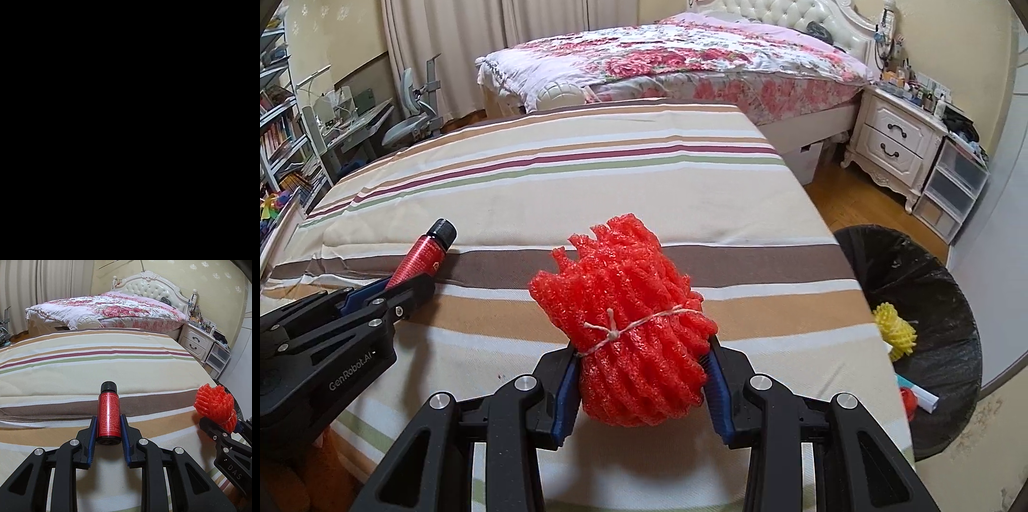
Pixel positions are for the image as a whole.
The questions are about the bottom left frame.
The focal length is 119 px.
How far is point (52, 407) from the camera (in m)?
0.142
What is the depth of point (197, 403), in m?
0.128
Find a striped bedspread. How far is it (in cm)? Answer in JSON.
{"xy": [68, 368], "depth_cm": 19.5}
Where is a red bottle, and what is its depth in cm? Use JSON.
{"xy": [109, 415], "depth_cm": 10.8}
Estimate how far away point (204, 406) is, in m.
0.117
